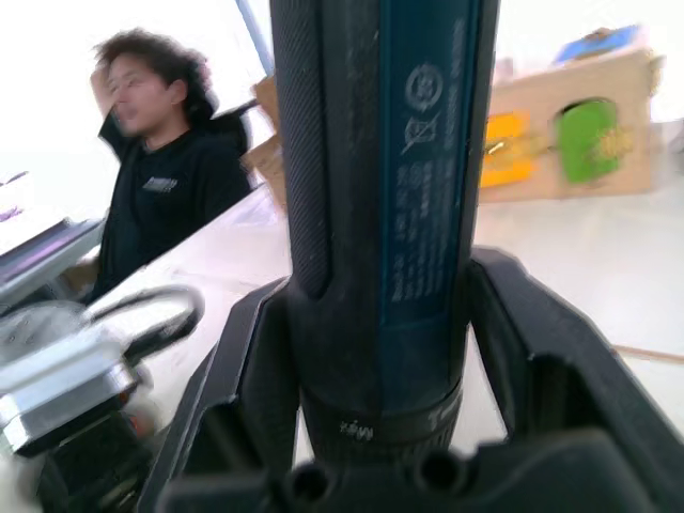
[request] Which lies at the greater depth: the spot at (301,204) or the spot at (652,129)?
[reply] spot at (652,129)
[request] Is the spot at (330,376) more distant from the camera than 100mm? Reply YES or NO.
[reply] NO.
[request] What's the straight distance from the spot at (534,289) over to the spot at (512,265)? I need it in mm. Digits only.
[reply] 8
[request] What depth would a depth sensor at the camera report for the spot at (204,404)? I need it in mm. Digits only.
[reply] 60
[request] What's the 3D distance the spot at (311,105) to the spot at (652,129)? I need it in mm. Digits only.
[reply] 398
